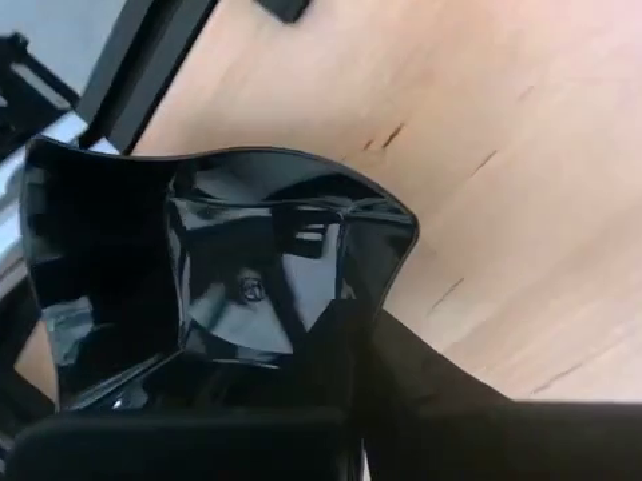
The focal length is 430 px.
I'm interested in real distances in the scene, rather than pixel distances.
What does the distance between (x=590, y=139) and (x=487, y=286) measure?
0.136 feet

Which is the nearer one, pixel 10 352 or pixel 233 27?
pixel 233 27

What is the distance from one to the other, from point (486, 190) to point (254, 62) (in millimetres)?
65

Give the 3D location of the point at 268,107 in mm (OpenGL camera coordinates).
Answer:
(-14, 34, -110)

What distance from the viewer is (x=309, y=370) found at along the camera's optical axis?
68 mm

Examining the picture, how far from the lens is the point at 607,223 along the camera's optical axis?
0.101m

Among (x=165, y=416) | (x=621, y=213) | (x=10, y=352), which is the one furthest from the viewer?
(x=10, y=352)

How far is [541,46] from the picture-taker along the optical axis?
0.304 feet

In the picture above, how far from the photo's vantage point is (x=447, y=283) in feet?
0.377

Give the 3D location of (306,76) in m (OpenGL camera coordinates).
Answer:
(-0.004, 0.040, -0.105)

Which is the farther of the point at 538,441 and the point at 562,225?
the point at 562,225

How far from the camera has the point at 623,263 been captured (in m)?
0.103

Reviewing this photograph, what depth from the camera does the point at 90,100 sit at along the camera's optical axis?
0.389 feet

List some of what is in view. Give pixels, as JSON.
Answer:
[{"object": "wavy black dish", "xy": [222, 269]}]

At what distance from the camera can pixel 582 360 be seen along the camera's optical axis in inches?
4.47

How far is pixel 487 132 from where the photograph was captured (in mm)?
101

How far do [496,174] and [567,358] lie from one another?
54 mm

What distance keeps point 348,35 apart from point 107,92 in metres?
0.067
